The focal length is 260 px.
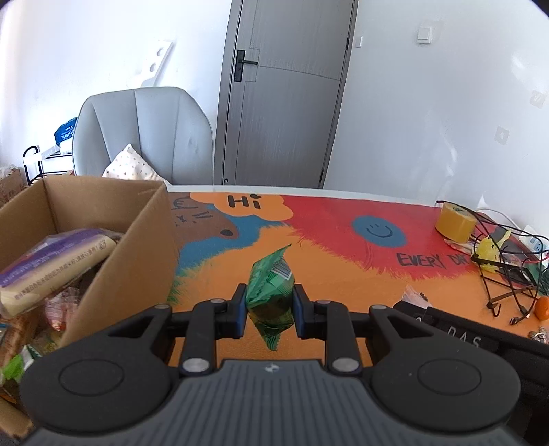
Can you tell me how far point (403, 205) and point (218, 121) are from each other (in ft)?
4.84

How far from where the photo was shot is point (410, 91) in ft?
3.07

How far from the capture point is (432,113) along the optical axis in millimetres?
828

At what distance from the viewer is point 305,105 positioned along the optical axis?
1.66 m

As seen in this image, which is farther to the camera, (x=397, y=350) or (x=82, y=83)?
(x=82, y=83)

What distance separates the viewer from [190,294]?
227 mm

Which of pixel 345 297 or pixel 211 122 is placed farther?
pixel 211 122

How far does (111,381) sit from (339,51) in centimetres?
198.1

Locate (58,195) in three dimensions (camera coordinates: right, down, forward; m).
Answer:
(-0.211, -0.034, 0.186)

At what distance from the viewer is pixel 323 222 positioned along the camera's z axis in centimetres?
37.4

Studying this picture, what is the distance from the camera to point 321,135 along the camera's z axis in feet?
5.89

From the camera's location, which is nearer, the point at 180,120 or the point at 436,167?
the point at 180,120

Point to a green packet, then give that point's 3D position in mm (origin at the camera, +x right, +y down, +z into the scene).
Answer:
[271,285], at (0, 29, 131)

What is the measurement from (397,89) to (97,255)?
1366 mm

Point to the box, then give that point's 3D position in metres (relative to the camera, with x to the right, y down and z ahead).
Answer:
(144, 240), at (-0.080, 0.007, 0.148)

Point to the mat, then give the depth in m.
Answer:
(343,274), 0.280 m

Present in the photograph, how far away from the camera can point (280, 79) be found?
1520mm

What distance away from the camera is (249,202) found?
0.40 meters

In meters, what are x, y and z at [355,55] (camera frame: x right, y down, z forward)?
(0.575, -1.185, 1.379)

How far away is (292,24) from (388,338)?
6.142 ft
